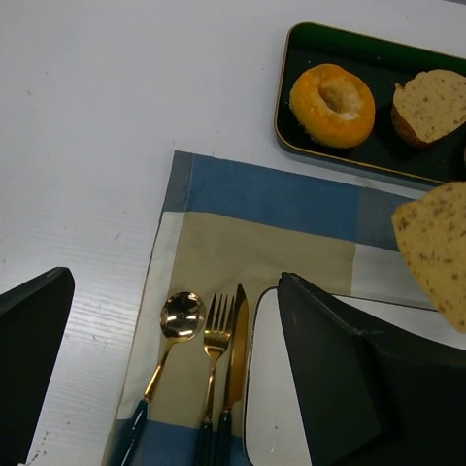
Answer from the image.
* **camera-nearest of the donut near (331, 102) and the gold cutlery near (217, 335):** gold cutlery
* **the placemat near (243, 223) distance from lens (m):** 0.379
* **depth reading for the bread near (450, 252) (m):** 0.266
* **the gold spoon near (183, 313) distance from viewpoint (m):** 0.345
